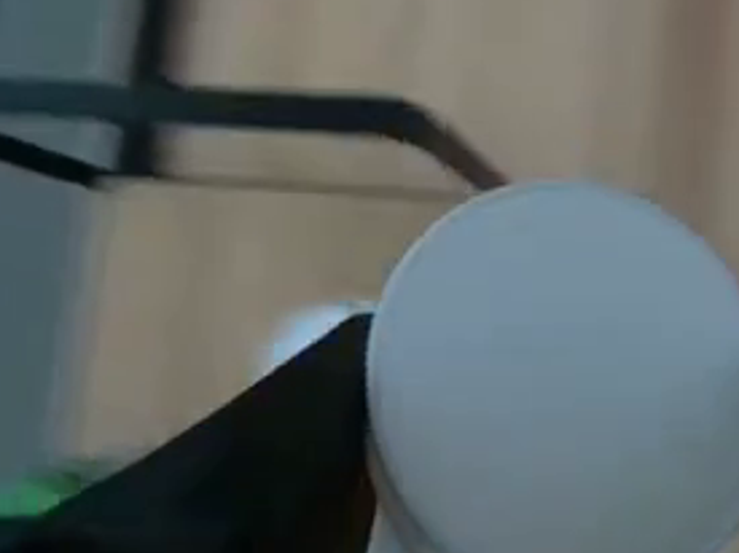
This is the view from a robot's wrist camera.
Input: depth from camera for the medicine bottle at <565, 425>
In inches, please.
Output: 3.4 inches, roughly.
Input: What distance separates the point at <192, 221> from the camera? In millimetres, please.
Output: 387 millimetres or so.
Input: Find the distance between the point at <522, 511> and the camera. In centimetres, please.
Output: That's 8.6 centimetres.
